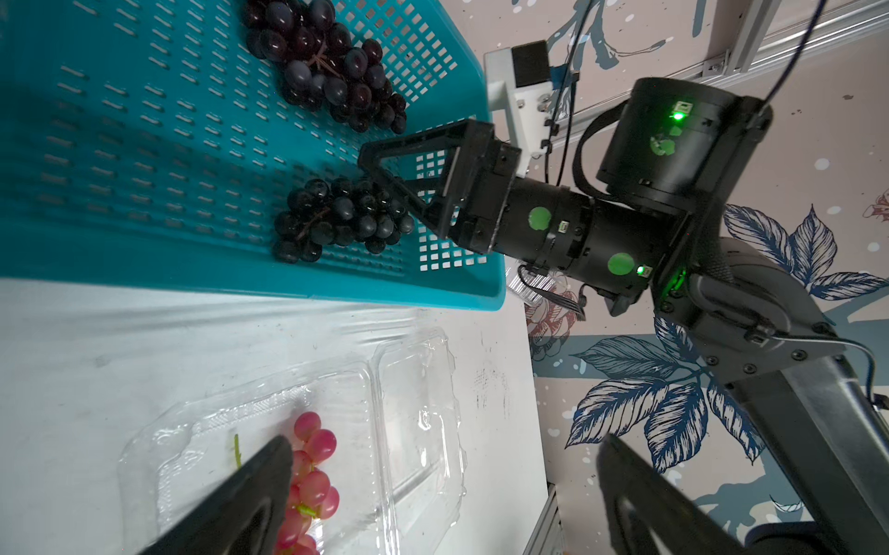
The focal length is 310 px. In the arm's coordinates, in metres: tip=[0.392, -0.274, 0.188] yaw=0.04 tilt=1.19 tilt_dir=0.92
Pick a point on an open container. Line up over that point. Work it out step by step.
Open container: at (202, 422)
Going straight down, the gripper lands at: (195, 418)
Gap right in the image ≈ 0.004 m
Gap up in the image ≈ -0.001 m
Image right, in the arm's axes = (cos(yaw), sin(yaw)) = (cos(0.04), sin(0.04)) = (0.999, 0.040)
Image up, in the arm's axes = (-sin(yaw), cos(yaw)) = (-0.040, 0.999)
Move = gap right * image right + gap up * image up = 0.004 * (0.999, 0.040) + (-0.001) * (-0.040, 0.999) = (0.004, -0.001) m
New position = tip + move = (0.392, -0.274) + (0.004, -0.001) = (0.396, -0.275) m
Distance to move = sqrt(0.004^2 + (-0.001)^2) = 0.004 m
Lined up to begin with (within 0.02 m)? 0.004 < 0.02, so yes
